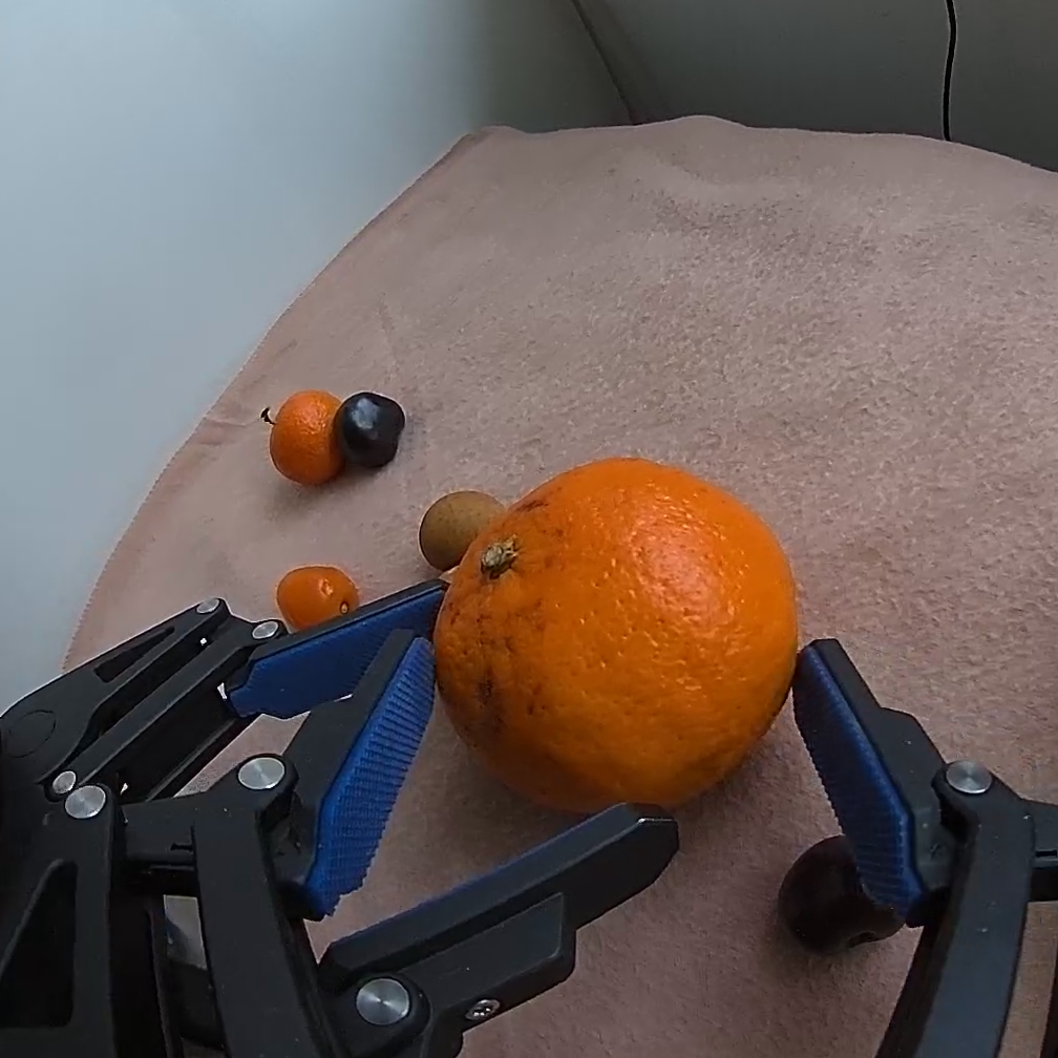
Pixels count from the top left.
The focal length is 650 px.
Suppose you stand behind the camera facing the same way. Which shoulder, left or right, is the dark cherry seen at (x=827, y=909) closer to?
=> right
Taking x as the pixel column, increasing rightward, which object would argmax over x return: the large orange seen at (x=617, y=620) or the dark cherry seen at (x=827, y=909)?
=> the dark cherry
